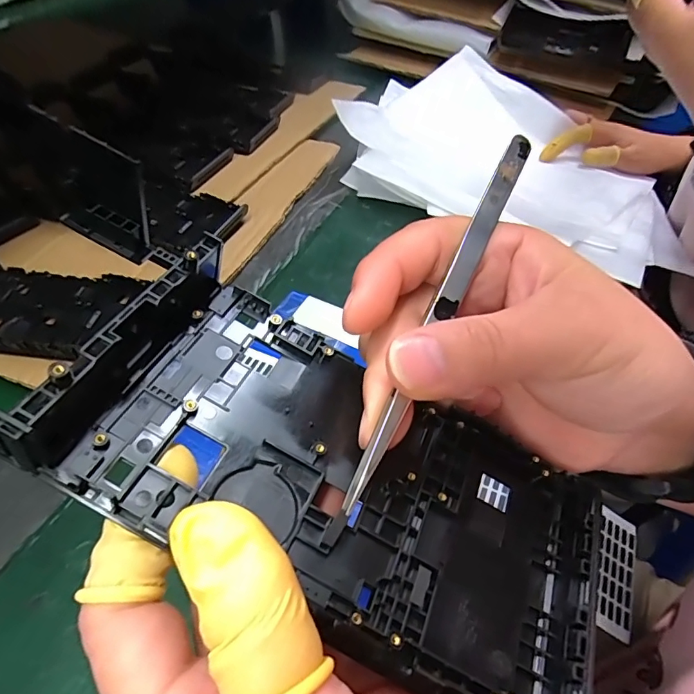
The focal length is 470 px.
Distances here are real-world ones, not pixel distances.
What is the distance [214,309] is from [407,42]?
0.713 meters

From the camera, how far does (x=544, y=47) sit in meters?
0.604

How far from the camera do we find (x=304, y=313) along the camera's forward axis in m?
0.350

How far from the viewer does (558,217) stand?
1.366ft

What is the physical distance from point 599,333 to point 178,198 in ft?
1.312

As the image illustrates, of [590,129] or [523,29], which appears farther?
[523,29]

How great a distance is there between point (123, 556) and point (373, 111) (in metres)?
0.485

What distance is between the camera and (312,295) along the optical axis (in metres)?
0.365

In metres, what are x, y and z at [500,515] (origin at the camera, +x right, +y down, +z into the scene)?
(0.046, 0.050, 0.141)

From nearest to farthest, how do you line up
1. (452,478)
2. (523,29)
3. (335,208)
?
(452,478) → (335,208) → (523,29)

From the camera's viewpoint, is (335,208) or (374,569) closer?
(374,569)

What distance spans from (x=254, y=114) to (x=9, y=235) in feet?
0.956

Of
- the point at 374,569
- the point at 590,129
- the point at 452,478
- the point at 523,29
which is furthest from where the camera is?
the point at 523,29

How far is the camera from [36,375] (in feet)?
1.028

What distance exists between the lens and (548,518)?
14.8cm

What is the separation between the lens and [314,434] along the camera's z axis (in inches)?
5.34

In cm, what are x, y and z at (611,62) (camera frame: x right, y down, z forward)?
(33.6, -36.2, 60.2)

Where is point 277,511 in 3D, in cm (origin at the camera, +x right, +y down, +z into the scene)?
(-1.8, 4.2, 12.2)

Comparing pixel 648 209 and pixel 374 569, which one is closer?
pixel 374 569

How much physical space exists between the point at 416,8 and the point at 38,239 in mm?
595

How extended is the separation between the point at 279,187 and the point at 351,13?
0.440 meters

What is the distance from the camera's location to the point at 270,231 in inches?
16.54

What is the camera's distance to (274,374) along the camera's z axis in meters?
0.144
